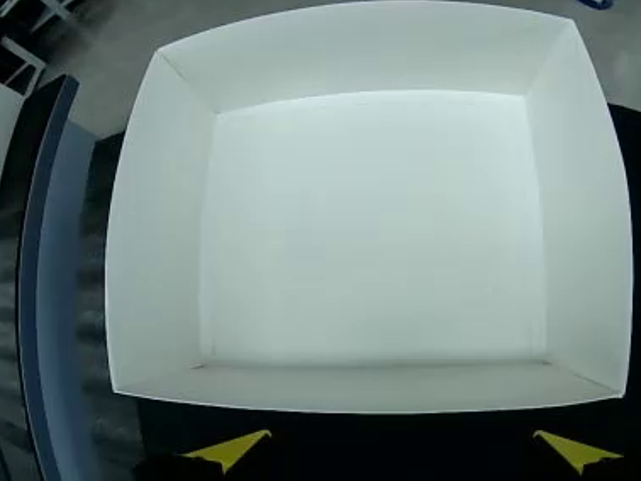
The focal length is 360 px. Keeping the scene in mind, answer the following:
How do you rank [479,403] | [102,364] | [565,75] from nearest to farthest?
[479,403], [565,75], [102,364]

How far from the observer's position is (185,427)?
0.364 metres

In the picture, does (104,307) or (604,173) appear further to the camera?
(104,307)

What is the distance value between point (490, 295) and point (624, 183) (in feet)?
0.569

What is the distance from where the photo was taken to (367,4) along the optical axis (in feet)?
0.827

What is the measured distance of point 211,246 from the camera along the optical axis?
0.387 metres

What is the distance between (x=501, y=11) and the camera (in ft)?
0.747

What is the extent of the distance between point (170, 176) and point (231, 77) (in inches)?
4.78

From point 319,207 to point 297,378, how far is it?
16.9 centimetres

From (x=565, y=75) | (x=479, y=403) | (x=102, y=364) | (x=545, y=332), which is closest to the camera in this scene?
(x=479, y=403)

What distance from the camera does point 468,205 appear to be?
1.094 ft

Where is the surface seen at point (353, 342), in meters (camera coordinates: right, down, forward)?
(0.031, 0.099, 0.335)

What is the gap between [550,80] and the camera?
10.60 inches

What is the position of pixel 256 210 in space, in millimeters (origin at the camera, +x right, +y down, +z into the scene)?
(-69, -33, 381)

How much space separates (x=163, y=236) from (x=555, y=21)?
0.397 metres

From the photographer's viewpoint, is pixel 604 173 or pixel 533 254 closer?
pixel 604 173

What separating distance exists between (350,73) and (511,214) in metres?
0.223

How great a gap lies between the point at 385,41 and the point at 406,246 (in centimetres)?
20.3

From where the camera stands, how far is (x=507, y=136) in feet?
1.106

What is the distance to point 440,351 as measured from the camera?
1.033 feet

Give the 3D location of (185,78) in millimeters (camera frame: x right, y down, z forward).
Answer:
(-154, -178, 344)

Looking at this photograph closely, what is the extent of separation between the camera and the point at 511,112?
0.341 m
